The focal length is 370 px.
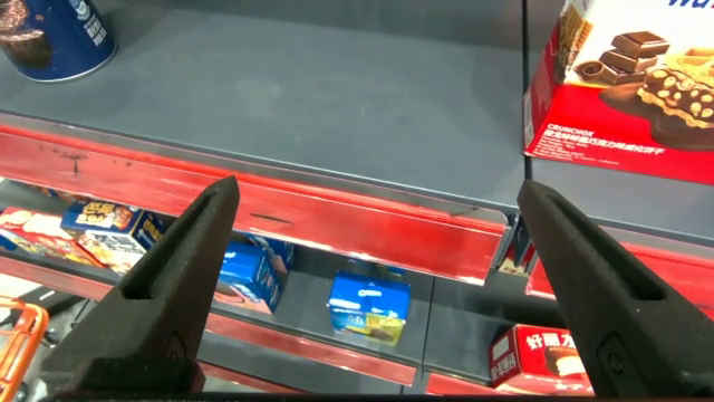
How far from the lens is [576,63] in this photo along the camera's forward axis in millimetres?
160

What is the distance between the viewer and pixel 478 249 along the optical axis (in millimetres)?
200

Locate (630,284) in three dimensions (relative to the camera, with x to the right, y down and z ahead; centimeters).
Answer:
(6.2, 1.9, 8.1)

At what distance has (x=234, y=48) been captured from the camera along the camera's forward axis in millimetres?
269

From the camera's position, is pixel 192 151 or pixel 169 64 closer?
pixel 192 151

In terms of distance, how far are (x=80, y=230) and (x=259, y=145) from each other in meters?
0.427

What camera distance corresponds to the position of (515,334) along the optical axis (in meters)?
0.457

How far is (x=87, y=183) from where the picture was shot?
0.797 feet

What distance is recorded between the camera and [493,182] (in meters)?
0.200

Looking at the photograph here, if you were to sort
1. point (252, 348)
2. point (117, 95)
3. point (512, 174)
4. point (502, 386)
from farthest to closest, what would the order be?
point (252, 348)
point (502, 386)
point (117, 95)
point (512, 174)

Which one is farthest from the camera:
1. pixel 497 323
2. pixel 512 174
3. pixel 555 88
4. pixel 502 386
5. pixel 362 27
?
pixel 497 323

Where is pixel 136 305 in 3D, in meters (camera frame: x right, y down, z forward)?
(-0.043, 0.021, 0.072)

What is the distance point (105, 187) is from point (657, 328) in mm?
284

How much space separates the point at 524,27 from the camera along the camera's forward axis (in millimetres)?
274

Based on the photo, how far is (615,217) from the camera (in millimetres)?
185

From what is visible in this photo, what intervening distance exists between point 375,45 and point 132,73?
17.5 centimetres

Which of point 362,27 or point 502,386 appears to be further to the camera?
point 502,386

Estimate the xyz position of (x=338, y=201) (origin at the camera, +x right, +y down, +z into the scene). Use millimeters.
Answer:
(-9, 1, 202)

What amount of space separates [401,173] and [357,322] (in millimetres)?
339

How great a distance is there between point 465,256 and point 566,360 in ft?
1.099

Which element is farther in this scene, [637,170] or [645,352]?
[637,170]

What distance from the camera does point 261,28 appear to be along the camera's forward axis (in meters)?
0.282

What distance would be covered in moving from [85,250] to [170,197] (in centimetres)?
43.6
